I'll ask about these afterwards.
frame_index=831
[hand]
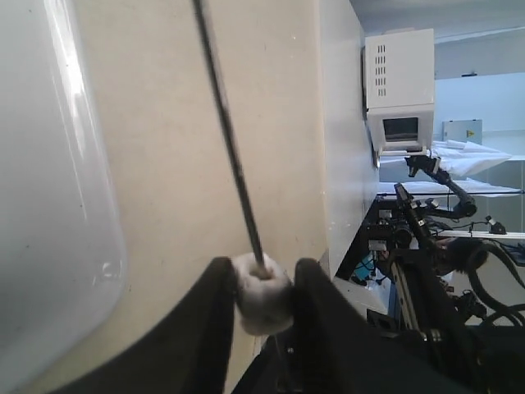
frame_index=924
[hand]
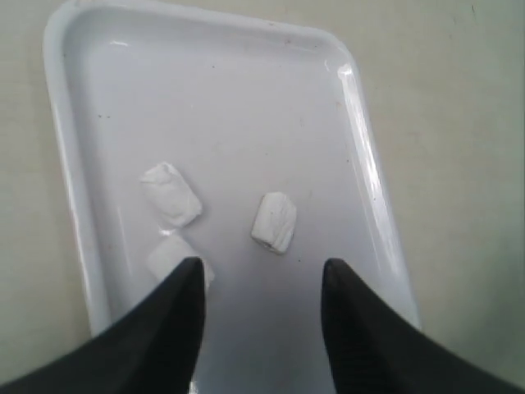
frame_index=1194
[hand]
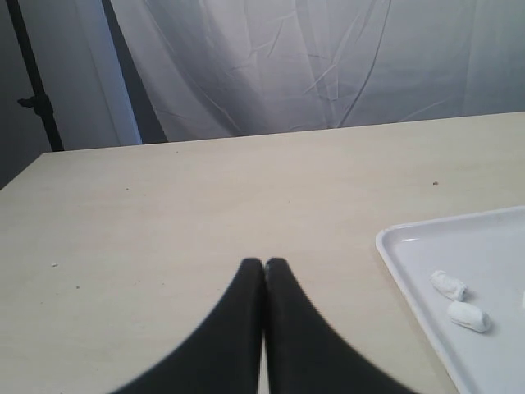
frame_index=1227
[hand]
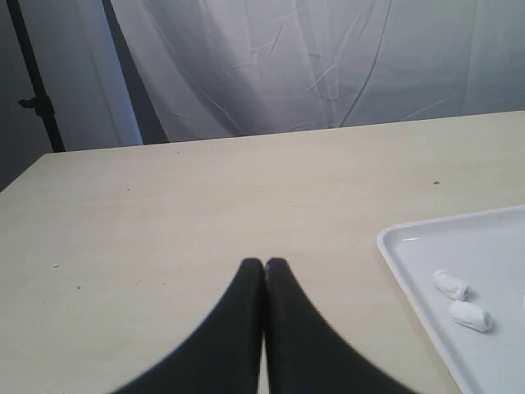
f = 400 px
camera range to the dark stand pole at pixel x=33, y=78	707 millimeters.
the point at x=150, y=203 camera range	520 millimeters.
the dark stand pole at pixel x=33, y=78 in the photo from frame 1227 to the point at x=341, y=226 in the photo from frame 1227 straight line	596 millimeters.
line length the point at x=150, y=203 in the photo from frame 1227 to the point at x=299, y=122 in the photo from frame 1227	405 millimeters.
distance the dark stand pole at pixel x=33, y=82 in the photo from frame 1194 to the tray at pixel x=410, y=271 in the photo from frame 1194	680 millimeters.
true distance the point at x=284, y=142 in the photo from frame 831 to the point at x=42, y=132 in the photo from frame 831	442 millimeters.
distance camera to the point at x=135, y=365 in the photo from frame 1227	312 millimeters.
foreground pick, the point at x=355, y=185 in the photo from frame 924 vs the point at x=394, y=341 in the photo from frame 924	The point at x=394, y=341 in the photo from frame 924.
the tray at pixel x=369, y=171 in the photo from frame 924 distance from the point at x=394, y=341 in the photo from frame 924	203 millimeters.
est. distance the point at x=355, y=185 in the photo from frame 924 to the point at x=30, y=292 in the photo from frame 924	189 millimeters.
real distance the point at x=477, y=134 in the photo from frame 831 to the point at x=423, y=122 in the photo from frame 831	3366 millimeters.
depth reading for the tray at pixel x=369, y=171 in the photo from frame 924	270 millimeters.
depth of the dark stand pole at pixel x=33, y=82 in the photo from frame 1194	710 millimeters.
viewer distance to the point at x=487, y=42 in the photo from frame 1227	733 millimeters.
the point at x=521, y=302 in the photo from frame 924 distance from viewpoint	381 millimeters.
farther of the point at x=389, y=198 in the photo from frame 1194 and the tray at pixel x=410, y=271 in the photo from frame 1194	The point at x=389, y=198 in the photo from frame 1194.
